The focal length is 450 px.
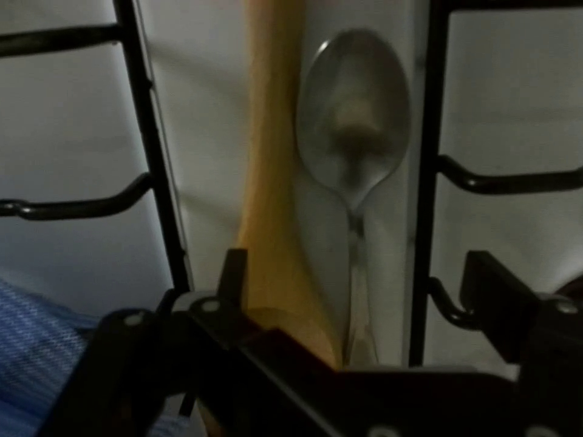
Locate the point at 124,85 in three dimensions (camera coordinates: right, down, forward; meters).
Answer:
(-0.069, -0.055, 0.182)

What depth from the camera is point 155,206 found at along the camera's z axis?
203 millimetres

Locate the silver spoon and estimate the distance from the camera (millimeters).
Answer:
(355, 115), 173 millimeters

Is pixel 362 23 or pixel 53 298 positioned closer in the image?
pixel 362 23

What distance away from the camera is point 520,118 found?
19.1cm

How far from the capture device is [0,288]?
0.174m

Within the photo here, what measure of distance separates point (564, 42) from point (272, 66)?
115 mm

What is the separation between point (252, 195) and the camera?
183mm

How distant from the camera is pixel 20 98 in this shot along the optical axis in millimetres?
187

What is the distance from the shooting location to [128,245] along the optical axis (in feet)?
0.703

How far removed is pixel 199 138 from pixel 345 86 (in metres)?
0.061

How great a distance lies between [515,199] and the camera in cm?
20.7

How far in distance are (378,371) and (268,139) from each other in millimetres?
102

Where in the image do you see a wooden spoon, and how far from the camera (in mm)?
(274, 182), 179 mm

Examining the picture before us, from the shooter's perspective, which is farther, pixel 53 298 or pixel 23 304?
pixel 53 298

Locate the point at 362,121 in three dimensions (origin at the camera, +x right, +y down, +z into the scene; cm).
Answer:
(2.7, -3.8, 17.4)

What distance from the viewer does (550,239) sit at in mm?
216

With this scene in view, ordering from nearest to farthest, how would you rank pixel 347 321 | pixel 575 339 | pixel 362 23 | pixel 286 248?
pixel 575 339 → pixel 362 23 → pixel 286 248 → pixel 347 321

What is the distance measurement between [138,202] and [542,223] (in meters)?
0.187
